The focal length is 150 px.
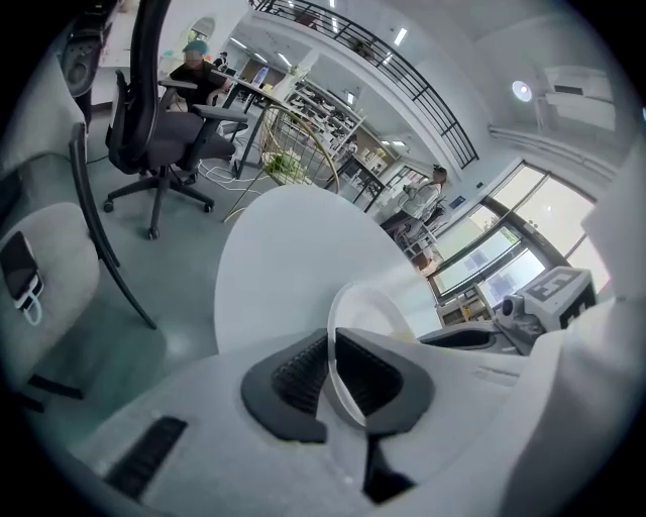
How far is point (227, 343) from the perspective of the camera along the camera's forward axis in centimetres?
13.7

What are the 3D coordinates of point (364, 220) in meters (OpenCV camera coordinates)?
(0.099, -0.091, 0.382)

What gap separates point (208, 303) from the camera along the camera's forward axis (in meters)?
0.592

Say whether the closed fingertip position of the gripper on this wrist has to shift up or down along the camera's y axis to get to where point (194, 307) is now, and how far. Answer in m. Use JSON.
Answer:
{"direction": "down", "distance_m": 0.176}

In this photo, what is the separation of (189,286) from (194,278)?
4.8cm

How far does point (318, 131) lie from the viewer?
355.8cm

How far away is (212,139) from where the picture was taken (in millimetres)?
497

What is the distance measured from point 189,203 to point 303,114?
3866 millimetres

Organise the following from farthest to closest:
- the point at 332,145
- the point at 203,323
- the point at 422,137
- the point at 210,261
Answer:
the point at 332,145, the point at 422,137, the point at 210,261, the point at 203,323

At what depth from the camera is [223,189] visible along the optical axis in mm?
1012

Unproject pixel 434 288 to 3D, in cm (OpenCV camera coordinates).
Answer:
(253.8, 75.6, 313.1)

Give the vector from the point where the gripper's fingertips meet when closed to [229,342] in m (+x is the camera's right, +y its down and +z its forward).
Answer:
(-0.112, 0.041, 0.027)

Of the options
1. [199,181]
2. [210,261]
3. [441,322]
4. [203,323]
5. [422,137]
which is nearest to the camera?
[203,323]

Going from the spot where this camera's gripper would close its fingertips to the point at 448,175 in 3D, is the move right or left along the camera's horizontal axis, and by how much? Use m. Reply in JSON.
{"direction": "right", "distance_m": 3.432}

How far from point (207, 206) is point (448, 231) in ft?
15.614

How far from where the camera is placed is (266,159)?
0.670 meters

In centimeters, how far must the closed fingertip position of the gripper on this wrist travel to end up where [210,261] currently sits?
85.5

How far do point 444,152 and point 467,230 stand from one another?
2097mm

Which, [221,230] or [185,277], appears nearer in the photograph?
[185,277]

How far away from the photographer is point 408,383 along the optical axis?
8.7cm

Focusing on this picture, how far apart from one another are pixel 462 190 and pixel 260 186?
4.798 metres

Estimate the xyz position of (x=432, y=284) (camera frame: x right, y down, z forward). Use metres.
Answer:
(2.540, 0.674, 3.220)

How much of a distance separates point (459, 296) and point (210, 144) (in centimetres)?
263.1

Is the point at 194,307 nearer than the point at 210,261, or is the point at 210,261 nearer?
the point at 194,307

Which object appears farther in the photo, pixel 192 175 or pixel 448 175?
pixel 448 175

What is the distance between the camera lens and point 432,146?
2977 mm

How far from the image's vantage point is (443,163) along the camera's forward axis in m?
3.172
